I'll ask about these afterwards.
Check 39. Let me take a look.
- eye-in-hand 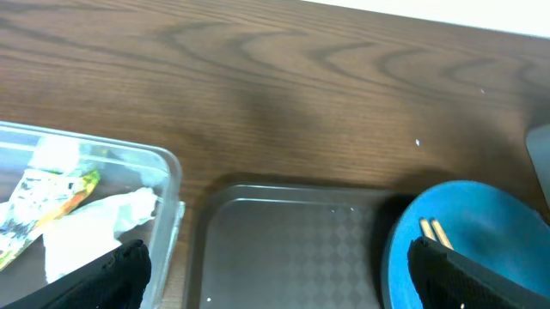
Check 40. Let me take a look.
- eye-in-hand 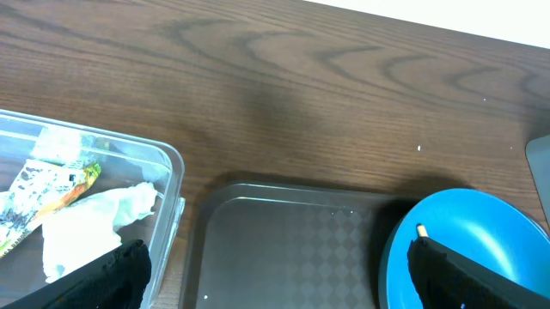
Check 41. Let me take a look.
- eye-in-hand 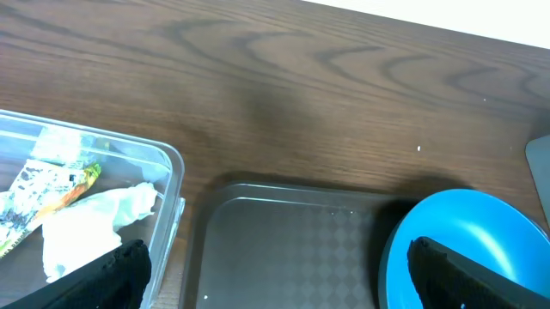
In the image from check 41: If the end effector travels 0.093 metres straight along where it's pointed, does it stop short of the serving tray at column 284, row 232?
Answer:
Yes.
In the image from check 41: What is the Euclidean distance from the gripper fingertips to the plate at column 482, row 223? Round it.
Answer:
Estimated at 0.31 metres.
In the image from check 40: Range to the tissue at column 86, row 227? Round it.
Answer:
Depth: 0.23 metres.
